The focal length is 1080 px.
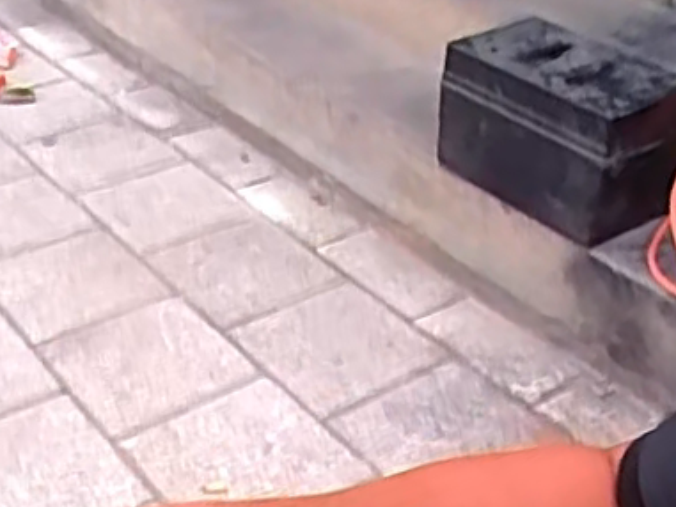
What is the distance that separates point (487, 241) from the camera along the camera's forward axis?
1675 mm

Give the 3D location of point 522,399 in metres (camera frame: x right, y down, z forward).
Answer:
(0.261, 0.207, 1.534)

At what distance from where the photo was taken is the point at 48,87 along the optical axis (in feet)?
7.630

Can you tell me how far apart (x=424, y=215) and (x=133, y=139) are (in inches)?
26.14

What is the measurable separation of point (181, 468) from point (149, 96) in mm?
1093

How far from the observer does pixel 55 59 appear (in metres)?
2.473

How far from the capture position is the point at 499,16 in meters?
1.914

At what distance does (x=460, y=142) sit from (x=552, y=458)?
125.0cm

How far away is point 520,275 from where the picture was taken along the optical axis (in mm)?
1638

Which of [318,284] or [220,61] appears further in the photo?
[220,61]

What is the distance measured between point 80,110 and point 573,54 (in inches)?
43.24

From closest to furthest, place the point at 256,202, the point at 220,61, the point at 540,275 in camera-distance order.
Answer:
the point at 540,275 < the point at 256,202 < the point at 220,61

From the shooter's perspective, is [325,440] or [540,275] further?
[540,275]

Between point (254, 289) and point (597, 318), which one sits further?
point (254, 289)

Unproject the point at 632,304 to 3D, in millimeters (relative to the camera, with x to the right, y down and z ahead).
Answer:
(396, 69, 1472)

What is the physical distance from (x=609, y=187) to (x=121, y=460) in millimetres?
745

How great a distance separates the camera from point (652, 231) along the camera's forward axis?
5.015 ft

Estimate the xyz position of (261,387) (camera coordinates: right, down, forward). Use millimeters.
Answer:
(-107, 188, 1506)

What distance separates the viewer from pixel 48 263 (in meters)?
1.732

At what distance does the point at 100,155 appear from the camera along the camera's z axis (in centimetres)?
205.4

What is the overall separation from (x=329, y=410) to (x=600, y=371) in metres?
0.404

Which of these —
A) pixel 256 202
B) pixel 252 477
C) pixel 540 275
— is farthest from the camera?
pixel 256 202

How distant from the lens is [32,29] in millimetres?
2652
